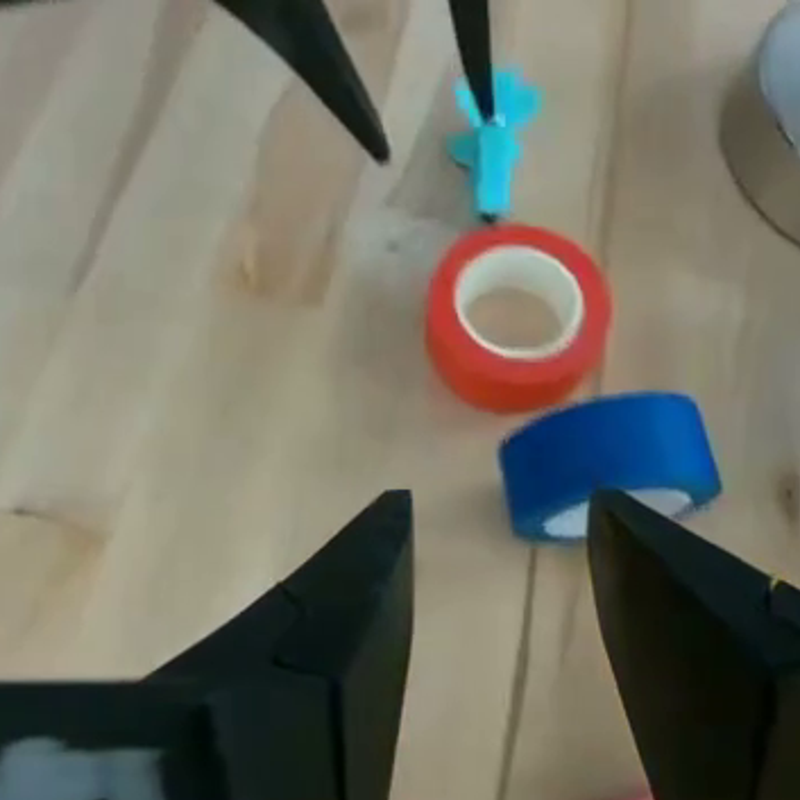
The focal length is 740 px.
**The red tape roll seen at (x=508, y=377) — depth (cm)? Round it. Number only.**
24

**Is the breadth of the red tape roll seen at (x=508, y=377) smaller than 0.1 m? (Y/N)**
Y

